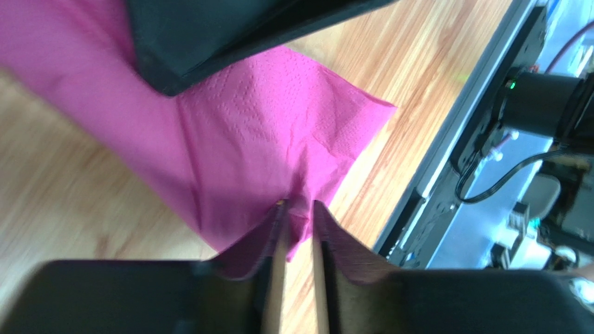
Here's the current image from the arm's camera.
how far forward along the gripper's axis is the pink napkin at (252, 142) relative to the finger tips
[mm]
12 mm
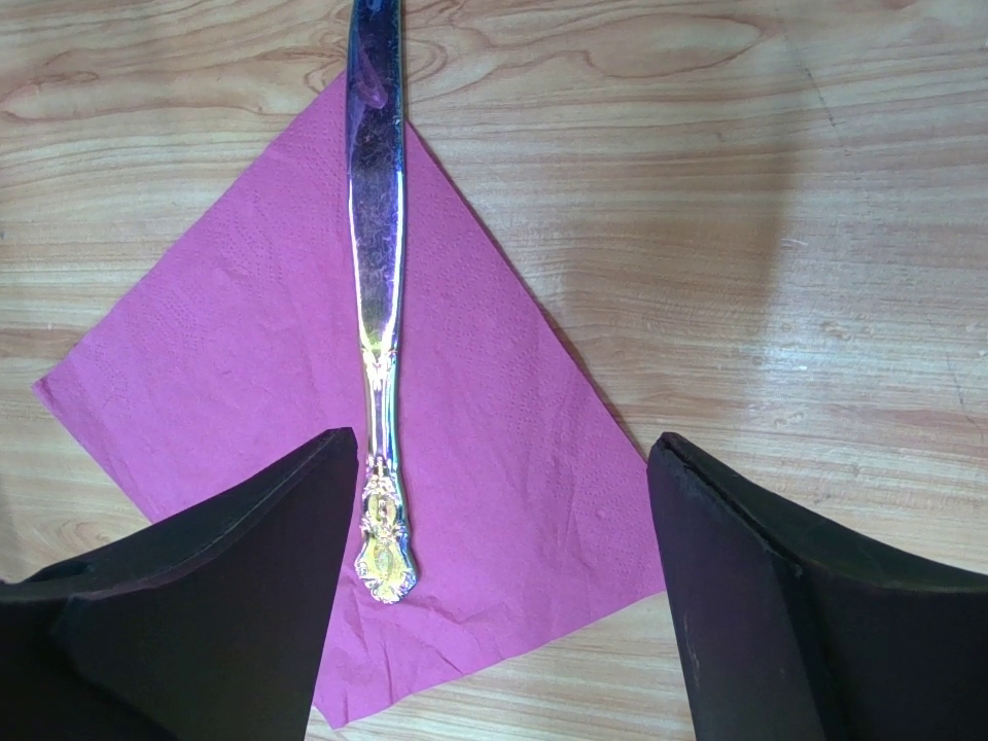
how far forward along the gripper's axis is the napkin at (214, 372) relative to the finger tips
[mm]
79 mm
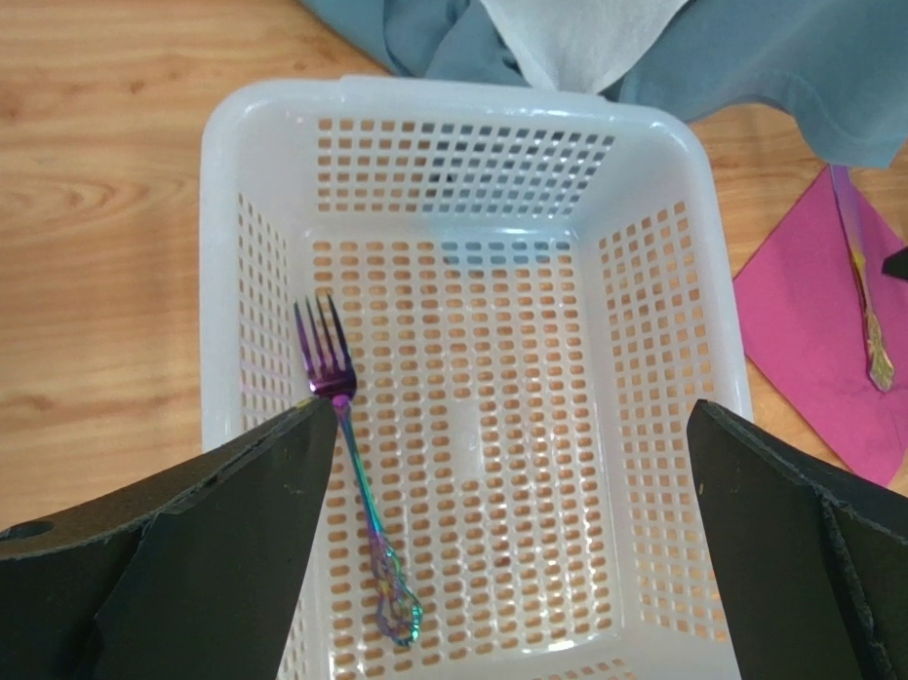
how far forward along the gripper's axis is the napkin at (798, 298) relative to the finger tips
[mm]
266 mm
